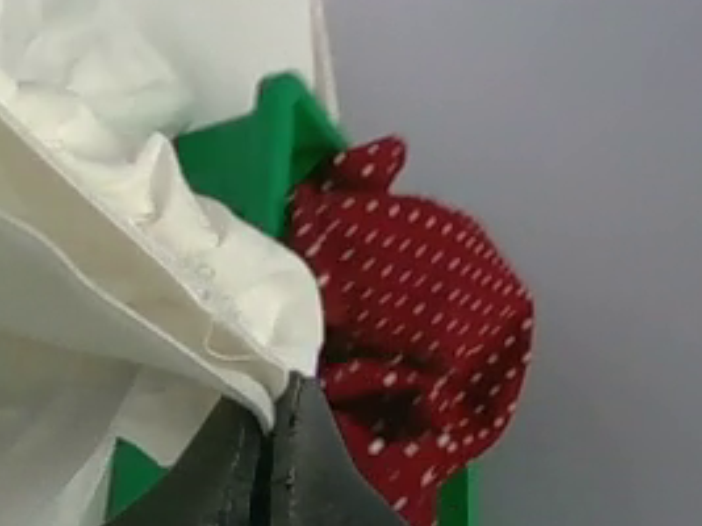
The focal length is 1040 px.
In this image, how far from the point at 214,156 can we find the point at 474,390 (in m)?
0.17

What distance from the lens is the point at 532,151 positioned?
554mm

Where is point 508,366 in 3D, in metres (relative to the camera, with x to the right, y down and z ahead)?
(0.072, 0.048, 0.480)

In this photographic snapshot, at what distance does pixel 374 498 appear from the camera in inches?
3.80

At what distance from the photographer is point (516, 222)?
0.55 m

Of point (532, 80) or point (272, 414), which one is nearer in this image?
point (272, 414)

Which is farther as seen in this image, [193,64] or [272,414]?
[193,64]

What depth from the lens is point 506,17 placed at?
0.57 m

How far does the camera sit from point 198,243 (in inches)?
6.13

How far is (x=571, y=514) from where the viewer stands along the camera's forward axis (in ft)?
1.71

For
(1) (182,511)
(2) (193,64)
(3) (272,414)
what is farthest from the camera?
(2) (193,64)

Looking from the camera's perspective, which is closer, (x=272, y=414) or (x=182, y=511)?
(x=182, y=511)

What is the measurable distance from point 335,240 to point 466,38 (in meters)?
0.22

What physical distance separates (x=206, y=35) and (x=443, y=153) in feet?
0.51

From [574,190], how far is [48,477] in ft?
1.35

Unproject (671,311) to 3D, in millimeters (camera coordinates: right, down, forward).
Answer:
(157, 24, 516)

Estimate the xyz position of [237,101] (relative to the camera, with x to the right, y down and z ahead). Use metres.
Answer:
(-0.055, -0.079, 0.504)

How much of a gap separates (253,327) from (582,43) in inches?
17.17

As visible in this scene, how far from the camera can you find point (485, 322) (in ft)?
1.57

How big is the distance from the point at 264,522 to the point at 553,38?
1.637 feet

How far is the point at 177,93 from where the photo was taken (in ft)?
1.45

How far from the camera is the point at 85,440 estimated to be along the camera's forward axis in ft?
0.56

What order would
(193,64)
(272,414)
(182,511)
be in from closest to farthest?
(182,511) < (272,414) < (193,64)
